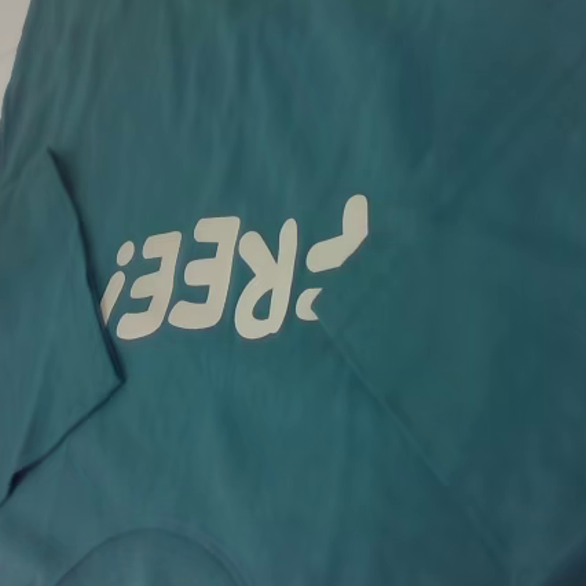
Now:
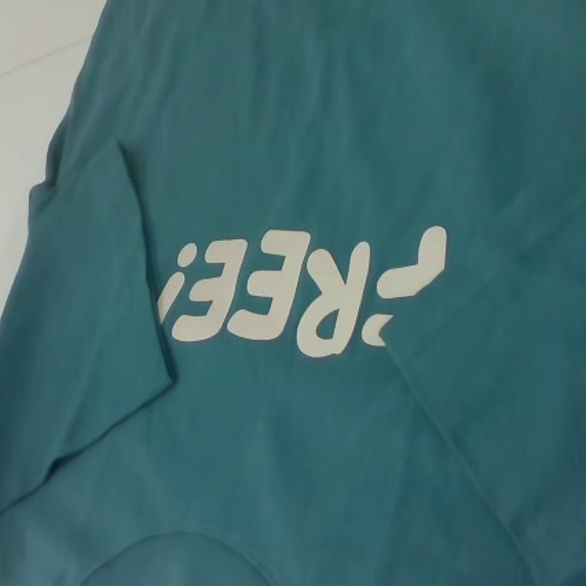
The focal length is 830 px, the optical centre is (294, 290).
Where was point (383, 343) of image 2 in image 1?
[315, 316]
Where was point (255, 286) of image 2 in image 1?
[191, 276]
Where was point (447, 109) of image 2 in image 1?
[357, 78]
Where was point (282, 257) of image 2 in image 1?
[215, 244]
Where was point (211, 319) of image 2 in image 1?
[152, 314]
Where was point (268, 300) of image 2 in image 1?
[205, 288]
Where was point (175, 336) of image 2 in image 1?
[119, 335]
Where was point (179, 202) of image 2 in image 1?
[113, 202]
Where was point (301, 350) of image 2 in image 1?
[240, 333]
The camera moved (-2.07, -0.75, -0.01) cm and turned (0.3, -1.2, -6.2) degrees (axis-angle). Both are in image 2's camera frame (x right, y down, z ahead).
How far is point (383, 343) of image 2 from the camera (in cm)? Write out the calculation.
Match in image 1: (315, 316)
Lens distortion: small
With the camera's turn undone = (315, 316) rotated by (-0.3, 1.2, 6.2) degrees = (329, 323)
Disparity in x = 329 - 383 = -54 px
Pixels from centre = 329 - 294 = 35 px
Depth = (focal length · move right - pixels from centre · move ahead) / disparity = (830 · (-2.07) - 35 · (-0.01)) / (-54) = (-1718.1 - (-0.35)) / (-54) = -1717.75 / (-54) = 31.8 cm
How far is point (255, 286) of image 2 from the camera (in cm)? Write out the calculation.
Match in image 1: (191, 276)
Lens distortion: small
With the camera's turn undone = (191, 276) rotated by (-0.3, 1.2, 6.2) degrees = (210, 270)
Disparity in x = 210 - 255 = -45 px
Pixels from centre = 210 - 294 = -84 px
Depth = (focal length · move right - pixels from centre · move ahead) / disparity = (830 · (-2.07) - (-84) · (-0.01)) / (-45) = (-1718.1 - 0.84) / (-45) = -1718.94 / (-45) = 38.2 cm
